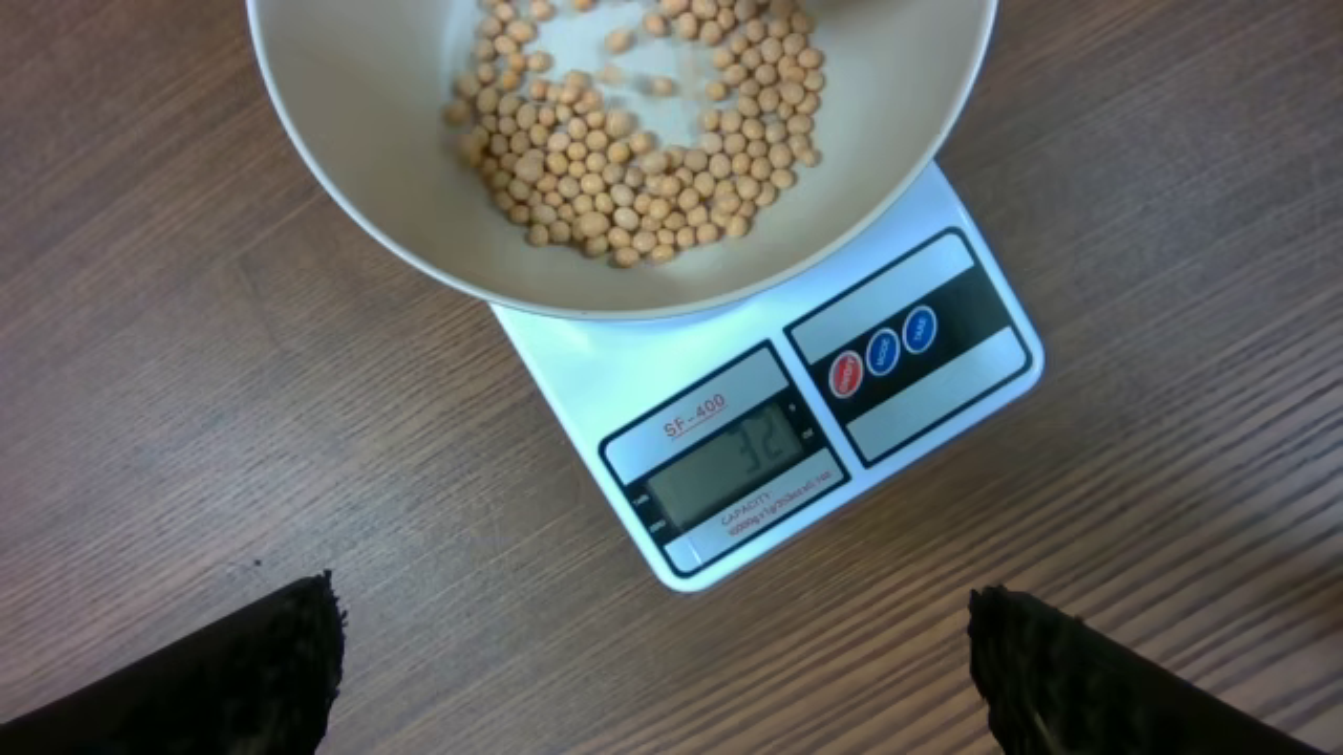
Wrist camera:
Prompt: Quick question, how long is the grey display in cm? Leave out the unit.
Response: 5.1

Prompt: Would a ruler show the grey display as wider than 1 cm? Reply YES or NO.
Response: YES

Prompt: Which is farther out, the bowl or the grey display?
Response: grey display

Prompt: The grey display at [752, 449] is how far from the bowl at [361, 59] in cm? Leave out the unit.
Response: 16.2

